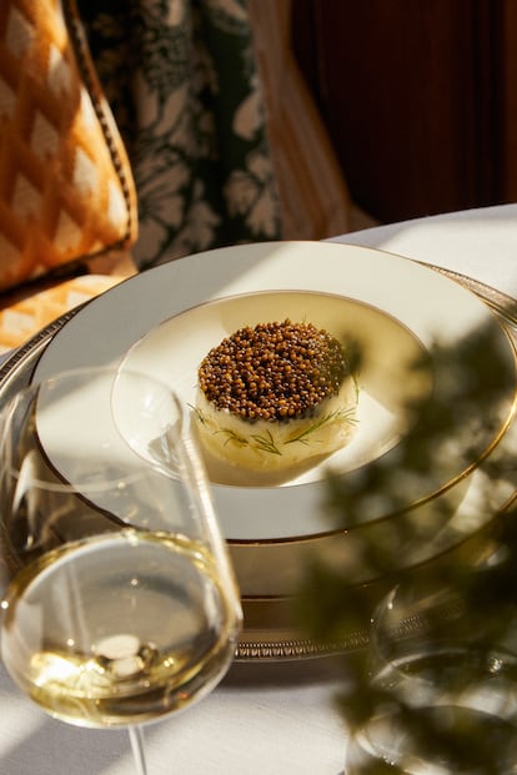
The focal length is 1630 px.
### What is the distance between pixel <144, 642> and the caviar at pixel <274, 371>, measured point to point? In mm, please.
241 mm

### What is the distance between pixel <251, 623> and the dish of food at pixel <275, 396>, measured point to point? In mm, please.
163 mm

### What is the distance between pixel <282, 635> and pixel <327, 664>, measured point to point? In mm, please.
26 mm

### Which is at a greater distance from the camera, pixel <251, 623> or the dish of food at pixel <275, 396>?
The dish of food at pixel <275, 396>

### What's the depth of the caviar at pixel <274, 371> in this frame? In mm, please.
889 mm

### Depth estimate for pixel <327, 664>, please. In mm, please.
762 mm

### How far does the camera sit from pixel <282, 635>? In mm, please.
755 mm

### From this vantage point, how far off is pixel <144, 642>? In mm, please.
686 mm

